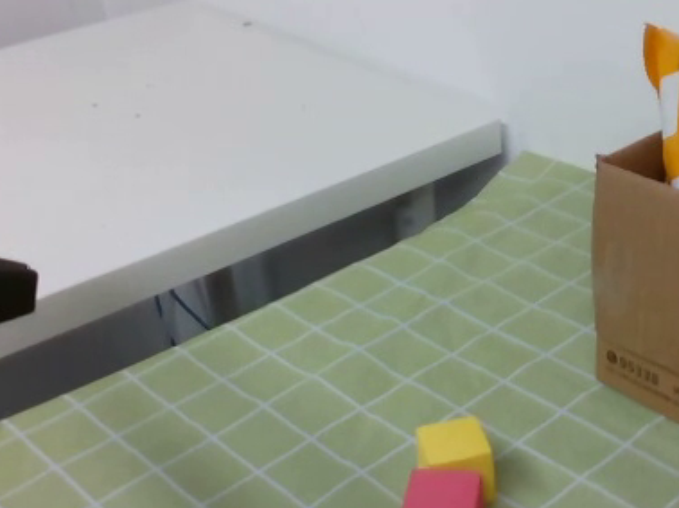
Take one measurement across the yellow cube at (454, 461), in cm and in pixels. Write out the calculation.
True size ≈ 4.0 cm
Edge pixels: (419, 466), (492, 457)
Size in the image = √((492 - 419)² + (466 - 457)²) = 74 px
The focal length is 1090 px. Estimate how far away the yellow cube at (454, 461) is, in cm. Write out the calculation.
Depth = focal length × true size / size in the image = 1090 × 4.0 / 74 = 58.9 cm
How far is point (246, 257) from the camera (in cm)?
89.9
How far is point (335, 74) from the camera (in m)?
1.138
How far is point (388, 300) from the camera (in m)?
0.797
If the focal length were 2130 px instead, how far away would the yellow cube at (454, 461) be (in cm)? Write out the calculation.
Depth = focal length × true size / size in the image = 2130 × 4.0 / 74 = 115.1 cm
